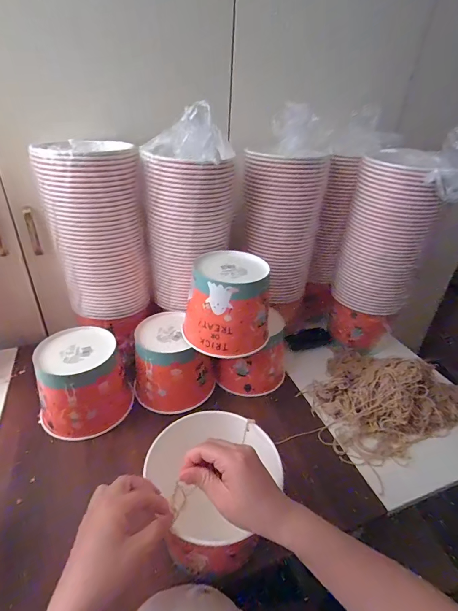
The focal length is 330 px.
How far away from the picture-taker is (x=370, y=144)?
0.708 meters

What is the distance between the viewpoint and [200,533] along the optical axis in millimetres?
401

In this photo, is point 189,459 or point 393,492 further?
point 393,492

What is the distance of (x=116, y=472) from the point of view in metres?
0.522

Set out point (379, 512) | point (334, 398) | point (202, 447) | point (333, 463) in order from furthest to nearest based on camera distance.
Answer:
point (334, 398)
point (333, 463)
point (379, 512)
point (202, 447)

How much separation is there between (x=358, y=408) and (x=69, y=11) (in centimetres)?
101.3

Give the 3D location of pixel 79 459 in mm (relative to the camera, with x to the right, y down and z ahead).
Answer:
(-244, 250, 534)

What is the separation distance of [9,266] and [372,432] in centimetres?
85.7

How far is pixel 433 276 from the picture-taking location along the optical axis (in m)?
0.681

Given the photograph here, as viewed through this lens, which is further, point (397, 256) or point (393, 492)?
point (397, 256)

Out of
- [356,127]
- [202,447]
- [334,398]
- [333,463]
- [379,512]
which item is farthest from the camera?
[356,127]

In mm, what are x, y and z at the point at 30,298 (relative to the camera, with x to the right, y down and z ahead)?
(-487, -18, 805)

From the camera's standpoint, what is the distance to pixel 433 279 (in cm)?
68.4

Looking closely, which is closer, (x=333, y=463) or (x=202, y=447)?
(x=202, y=447)

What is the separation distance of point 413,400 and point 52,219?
0.738m

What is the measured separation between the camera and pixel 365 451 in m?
0.595

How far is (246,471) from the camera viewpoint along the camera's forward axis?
0.310m

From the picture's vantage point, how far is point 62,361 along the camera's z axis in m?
0.553

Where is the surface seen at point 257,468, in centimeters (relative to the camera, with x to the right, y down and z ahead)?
(2.8, 16.1, 32.6)

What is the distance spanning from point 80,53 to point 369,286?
2.769 ft

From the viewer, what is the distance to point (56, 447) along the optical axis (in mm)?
550

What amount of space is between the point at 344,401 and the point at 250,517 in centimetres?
39.4

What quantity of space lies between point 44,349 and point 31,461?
181 mm
